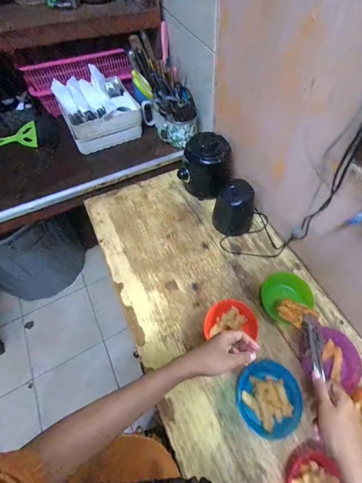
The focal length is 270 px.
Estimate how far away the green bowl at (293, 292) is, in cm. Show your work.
Edge pixels: (259, 297), (313, 297)
Physical span ≈ 12.7 cm
Span in pixels = 313 - 259 = 54 px
Distance from the camera = focal length * physical span / span in pixels = 270 * 12.7 / 54 = 63.5 cm
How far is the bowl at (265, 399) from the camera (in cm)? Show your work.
Edge pixels: (269, 359), (269, 440)
Physical span ≈ 15.5 cm
Span in pixels = 440 - 359 = 81 px
Distance from the camera = focal length * physical span / span in pixels = 270 * 15.5 / 81 = 51.7 cm
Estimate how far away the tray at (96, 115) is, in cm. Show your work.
Edge pixels: (88, 63), (124, 143)
Physical span ≈ 28.9 cm
Span in pixels = sqrt((124 - 88)^2 + (143 - 63)^2) = 88 px
Distance from the camera = focal length * physical span / span in pixels = 270 * 28.9 / 88 = 88.7 cm
